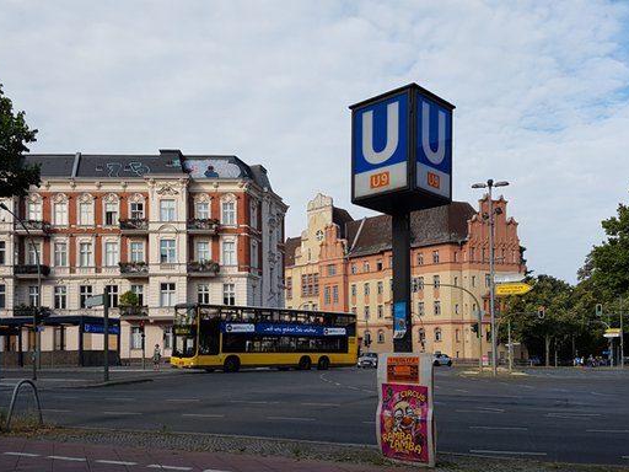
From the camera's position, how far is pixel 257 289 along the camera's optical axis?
2523 inches

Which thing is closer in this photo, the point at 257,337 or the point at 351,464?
the point at 351,464

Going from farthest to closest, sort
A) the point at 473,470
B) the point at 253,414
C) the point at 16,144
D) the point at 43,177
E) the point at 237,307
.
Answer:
the point at 43,177, the point at 237,307, the point at 253,414, the point at 16,144, the point at 473,470

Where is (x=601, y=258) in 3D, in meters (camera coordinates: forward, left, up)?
(54.04, -20.74, -1.64)

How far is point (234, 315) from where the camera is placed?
1654 inches

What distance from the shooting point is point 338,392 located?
26.0 metres

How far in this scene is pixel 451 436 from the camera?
532 inches

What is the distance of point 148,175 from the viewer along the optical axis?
197 ft

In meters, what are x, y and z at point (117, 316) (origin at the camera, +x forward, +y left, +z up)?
(59.41, 15.96, -6.51)

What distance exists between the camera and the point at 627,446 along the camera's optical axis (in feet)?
40.7

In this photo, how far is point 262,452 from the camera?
1066cm

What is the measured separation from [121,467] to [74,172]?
55005 millimetres

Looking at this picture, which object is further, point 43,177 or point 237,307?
point 43,177

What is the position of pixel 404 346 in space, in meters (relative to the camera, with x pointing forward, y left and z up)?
(9.76, -1.19, -1.45)

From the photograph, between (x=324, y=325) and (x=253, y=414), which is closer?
(x=253, y=414)

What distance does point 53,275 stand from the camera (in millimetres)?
60199

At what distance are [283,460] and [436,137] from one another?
4.85 metres

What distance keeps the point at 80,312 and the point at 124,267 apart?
16.8ft

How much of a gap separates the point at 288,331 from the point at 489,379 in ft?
42.0

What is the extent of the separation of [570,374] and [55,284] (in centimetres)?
4001

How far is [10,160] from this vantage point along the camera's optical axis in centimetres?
1468

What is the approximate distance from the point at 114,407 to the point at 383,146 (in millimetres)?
13043

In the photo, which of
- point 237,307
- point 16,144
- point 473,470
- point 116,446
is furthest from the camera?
point 237,307
